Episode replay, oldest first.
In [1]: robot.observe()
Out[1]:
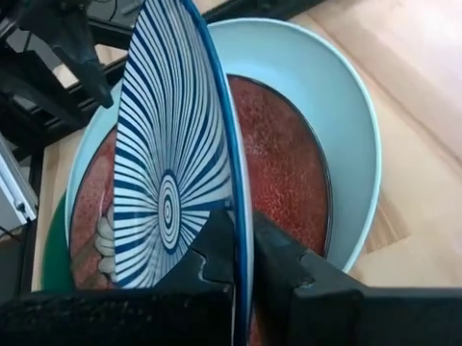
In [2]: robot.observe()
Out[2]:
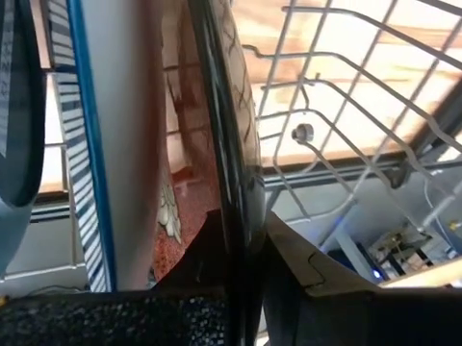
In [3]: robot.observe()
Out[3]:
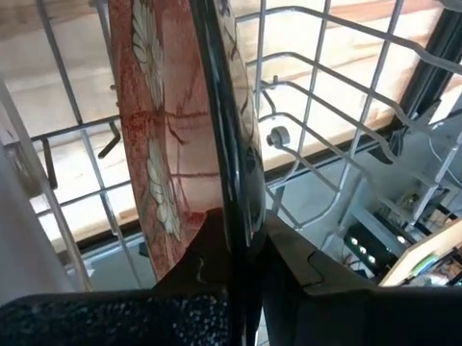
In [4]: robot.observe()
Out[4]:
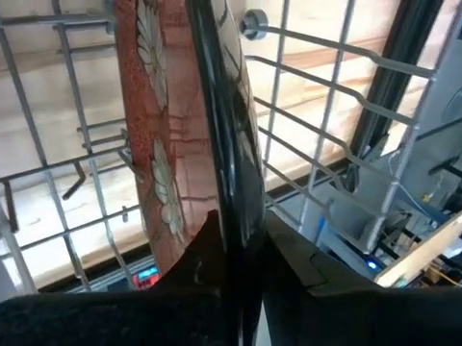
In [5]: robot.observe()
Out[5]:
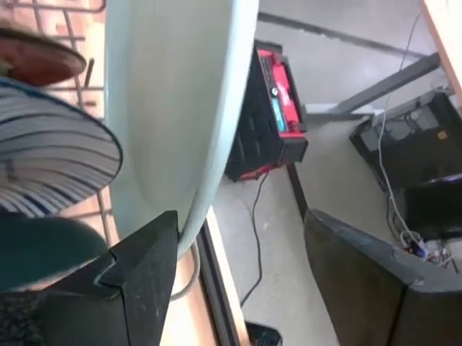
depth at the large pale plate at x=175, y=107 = 13.9 centimeters
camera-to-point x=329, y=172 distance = 191.1 centimeters
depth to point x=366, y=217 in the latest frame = 197.5 centimeters
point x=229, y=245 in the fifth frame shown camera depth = 139.5 centimeters
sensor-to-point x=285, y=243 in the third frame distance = 7.9 centimeters
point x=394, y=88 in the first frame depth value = 27.4 centimeters
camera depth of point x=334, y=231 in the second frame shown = 302.8 centimeters
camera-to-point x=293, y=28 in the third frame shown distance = 29.7 centimeters
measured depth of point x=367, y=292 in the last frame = 7.2 centimeters
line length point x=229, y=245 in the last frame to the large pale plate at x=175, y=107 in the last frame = 130.4 centimeters
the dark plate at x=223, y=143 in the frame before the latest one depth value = 7.2 centimeters
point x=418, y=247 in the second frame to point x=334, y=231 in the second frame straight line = 131.9 centimeters
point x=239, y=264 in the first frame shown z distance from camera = 7.3 centimeters
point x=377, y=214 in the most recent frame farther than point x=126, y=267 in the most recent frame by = 198.4 centimeters
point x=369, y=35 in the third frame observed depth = 36.9 centimeters
